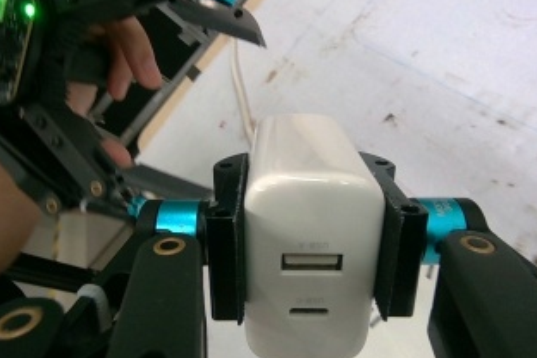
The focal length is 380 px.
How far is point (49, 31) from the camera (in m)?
0.161
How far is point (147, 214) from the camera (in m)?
0.083
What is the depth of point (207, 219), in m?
0.075
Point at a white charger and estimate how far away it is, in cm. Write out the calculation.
Position in the image: (314, 200)
Edge pixels: (246, 238), (379, 238)
Size in the image = 379 - 246 = 133 px
True size ~ 2.9 cm
Depth = focal length * true size / size in the image = 380 * 2.9 / 133 = 8.3 cm
